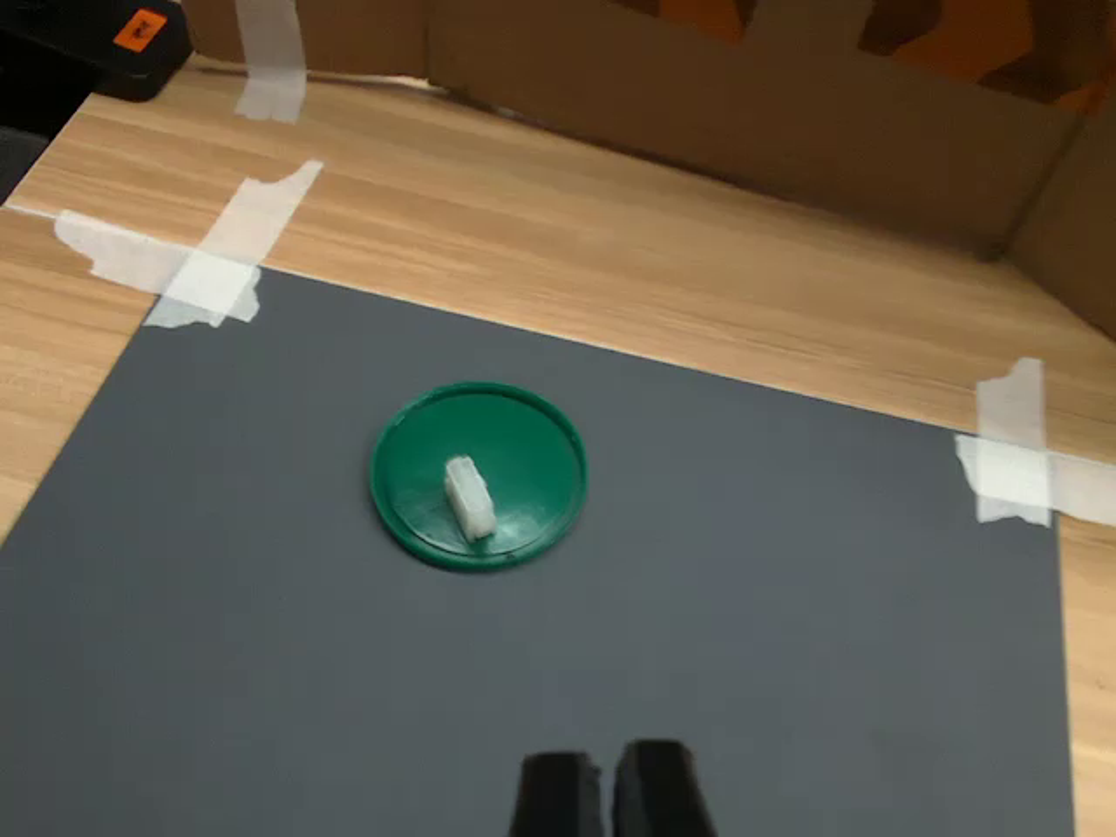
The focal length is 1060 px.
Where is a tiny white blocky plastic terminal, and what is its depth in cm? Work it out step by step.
Location: (468, 494)
Edges: (452, 457), (487, 537)
Apparent size = sqrt((487 - 452)^2 + (537 - 457)^2) = 87 px
Real size ≈ 3.4 cm
Distance from the camera = focal length * real size / apparent size = 1060 * 3.4 / 87 = 41.4 cm
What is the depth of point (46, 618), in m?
0.388
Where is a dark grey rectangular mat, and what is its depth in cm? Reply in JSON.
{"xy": [785, 611], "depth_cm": 41.5}
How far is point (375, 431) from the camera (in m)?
0.449
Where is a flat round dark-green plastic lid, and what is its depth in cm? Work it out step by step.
Location: (532, 428)
Edges: (368, 476), (588, 476)
Apparent size = 588 - 368 = 220 px
Real size ≈ 9.0 cm
Distance from the camera = focal length * real size / apparent size = 1060 * 9.0 / 220 = 43.4 cm
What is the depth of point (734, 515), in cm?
43.8
